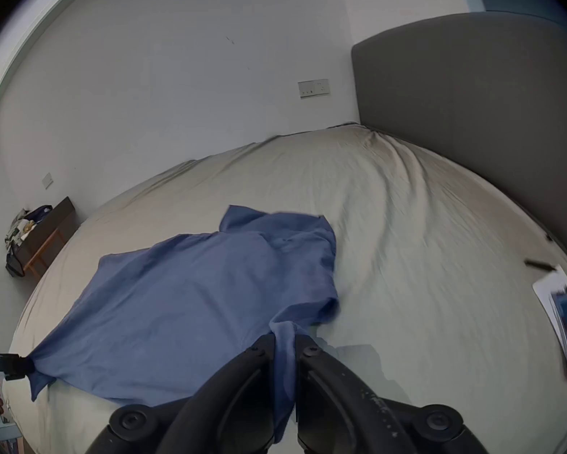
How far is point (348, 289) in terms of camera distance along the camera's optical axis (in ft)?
0.826

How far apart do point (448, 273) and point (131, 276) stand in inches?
22.09

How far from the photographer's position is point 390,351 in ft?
0.566

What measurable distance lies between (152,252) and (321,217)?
34.9 cm

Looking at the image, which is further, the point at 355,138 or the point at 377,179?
the point at 355,138

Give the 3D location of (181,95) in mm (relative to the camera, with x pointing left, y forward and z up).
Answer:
(584, 941, 770)

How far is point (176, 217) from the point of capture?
55.8 cm

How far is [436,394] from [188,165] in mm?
1298

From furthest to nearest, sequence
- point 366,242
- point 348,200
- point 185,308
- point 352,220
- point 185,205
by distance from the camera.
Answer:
point 185,205 → point 348,200 → point 352,220 → point 366,242 → point 185,308

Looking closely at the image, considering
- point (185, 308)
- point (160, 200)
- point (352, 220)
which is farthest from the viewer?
point (160, 200)

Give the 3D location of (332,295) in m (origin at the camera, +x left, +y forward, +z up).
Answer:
(-0.057, 0.228, -0.080)

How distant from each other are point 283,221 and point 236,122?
0.982 m

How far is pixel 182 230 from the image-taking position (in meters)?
0.479

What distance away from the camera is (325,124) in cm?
114.4

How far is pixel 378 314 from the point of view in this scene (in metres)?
0.212

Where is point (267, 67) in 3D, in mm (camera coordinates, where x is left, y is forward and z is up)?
(92, 925, 890)

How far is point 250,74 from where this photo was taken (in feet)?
3.083

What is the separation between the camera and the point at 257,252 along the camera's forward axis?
0.991 feet

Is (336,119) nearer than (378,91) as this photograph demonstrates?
No

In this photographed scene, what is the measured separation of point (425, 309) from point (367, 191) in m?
0.303

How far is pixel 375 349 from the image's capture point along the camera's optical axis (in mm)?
180

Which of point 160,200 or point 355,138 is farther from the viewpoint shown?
point 355,138

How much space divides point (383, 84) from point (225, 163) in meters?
0.818
